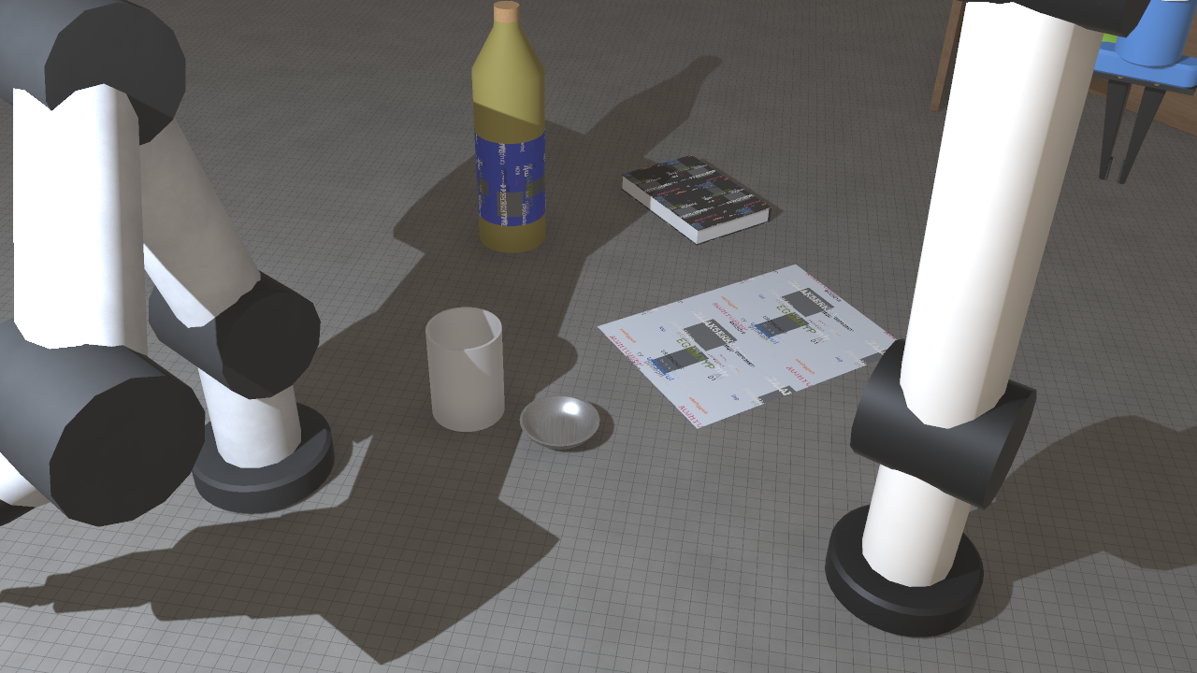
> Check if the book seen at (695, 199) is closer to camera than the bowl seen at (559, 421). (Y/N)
N
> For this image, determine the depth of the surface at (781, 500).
Roughly 1045 mm.
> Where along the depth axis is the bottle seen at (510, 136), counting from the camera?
The depth is 1308 mm.
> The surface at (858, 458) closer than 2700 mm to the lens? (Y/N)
Y
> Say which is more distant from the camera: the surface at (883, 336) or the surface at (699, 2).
It would be the surface at (699, 2).
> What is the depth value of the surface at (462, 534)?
It's roughly 999 mm from the lens.
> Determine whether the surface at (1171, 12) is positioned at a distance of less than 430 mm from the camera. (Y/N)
N
